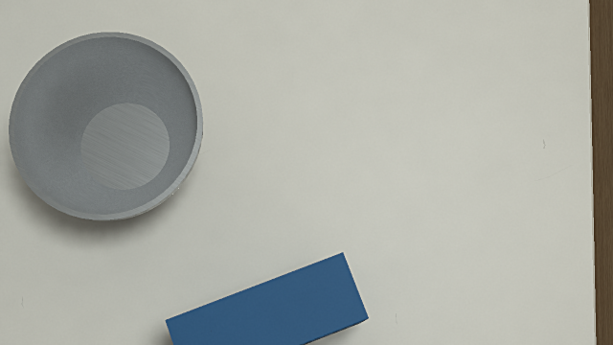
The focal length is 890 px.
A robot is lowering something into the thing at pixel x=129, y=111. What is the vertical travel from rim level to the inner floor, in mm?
67 mm
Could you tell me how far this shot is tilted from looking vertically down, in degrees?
11°
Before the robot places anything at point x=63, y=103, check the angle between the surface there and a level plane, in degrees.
61°
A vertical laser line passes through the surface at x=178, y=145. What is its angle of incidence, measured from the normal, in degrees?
55°
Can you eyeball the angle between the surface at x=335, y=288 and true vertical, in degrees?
90°
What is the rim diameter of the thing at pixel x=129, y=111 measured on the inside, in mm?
127 mm
